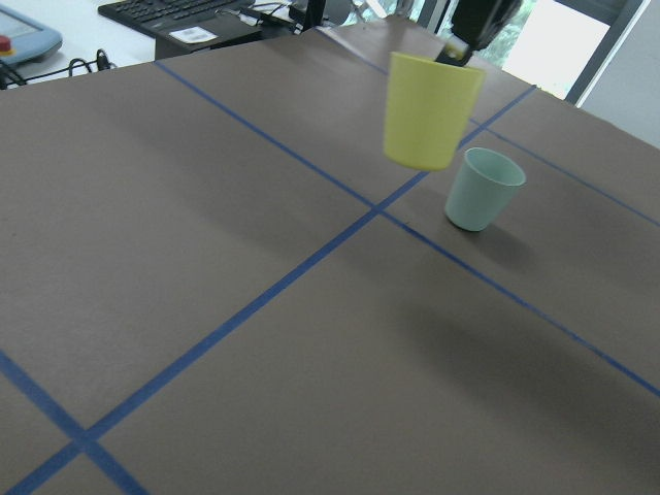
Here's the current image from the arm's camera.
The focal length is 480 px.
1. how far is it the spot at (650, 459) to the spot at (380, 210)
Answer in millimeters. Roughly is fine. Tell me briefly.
It comes to 376 mm.
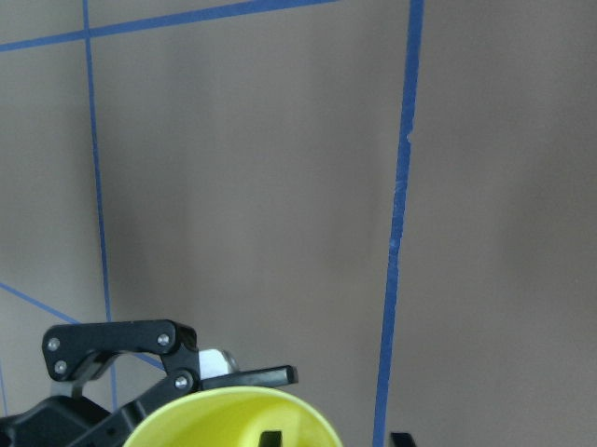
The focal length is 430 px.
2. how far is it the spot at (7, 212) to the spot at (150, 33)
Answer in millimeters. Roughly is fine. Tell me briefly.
It comes to 465 mm.
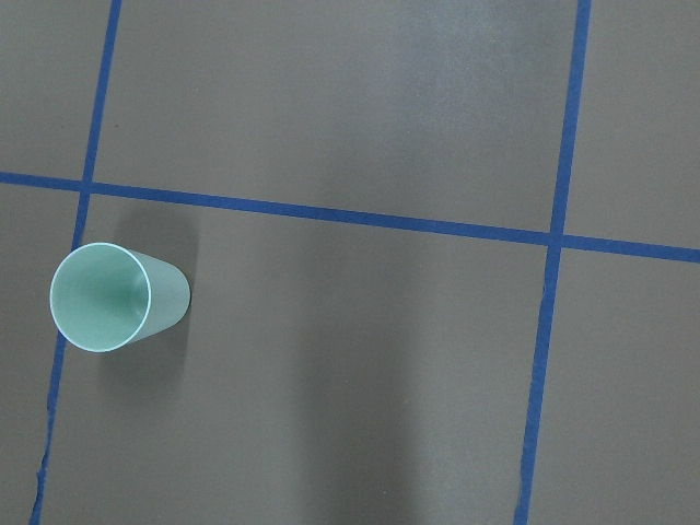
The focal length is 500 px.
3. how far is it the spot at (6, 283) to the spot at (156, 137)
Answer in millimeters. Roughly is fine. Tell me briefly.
It comes to 194 mm.
